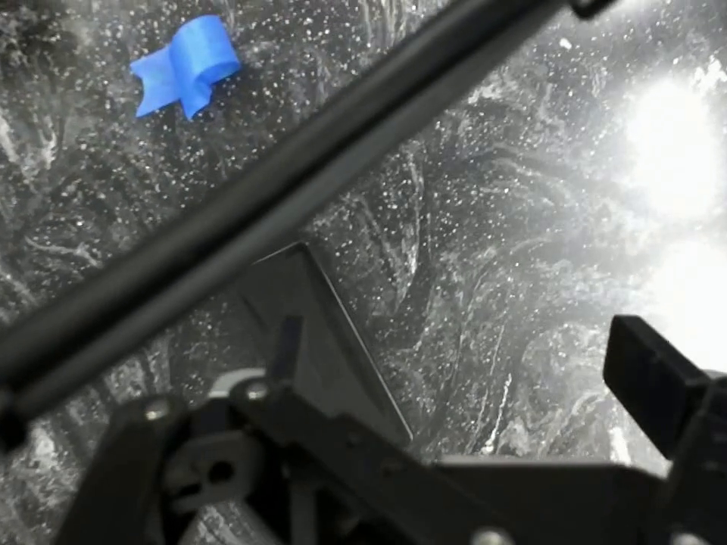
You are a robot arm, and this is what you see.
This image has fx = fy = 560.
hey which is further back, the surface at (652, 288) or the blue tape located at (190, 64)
surface at (652, 288)

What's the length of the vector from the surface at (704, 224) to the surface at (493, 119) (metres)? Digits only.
0.132

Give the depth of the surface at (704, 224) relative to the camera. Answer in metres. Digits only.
0.310

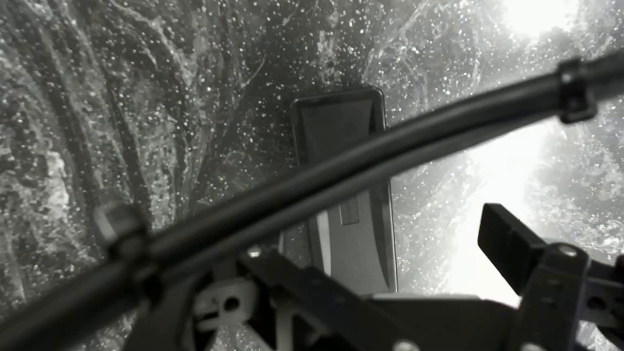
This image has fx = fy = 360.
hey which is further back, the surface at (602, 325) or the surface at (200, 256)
surface at (602, 325)

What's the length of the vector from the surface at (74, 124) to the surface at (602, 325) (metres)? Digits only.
0.250

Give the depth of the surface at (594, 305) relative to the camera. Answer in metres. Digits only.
0.113

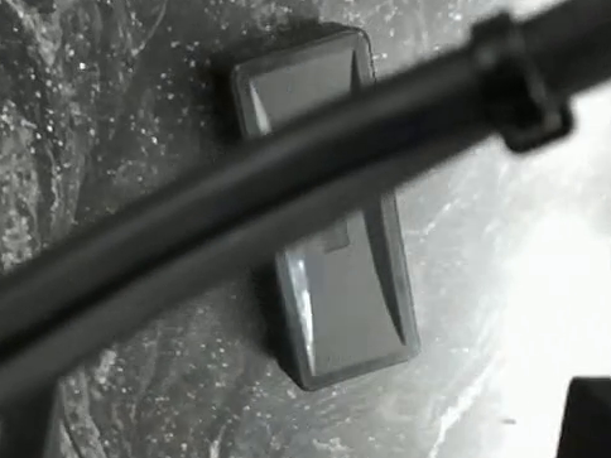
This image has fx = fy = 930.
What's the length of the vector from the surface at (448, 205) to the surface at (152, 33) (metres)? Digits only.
0.133

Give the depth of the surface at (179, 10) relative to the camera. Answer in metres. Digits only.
0.319

